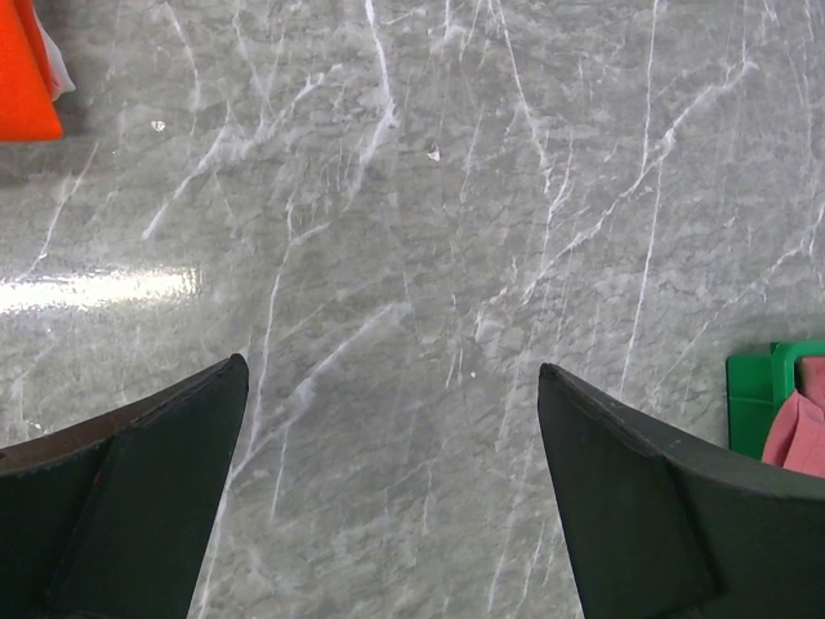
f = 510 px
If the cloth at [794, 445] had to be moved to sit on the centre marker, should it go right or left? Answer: Left
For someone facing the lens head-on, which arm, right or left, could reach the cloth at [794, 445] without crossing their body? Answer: Left
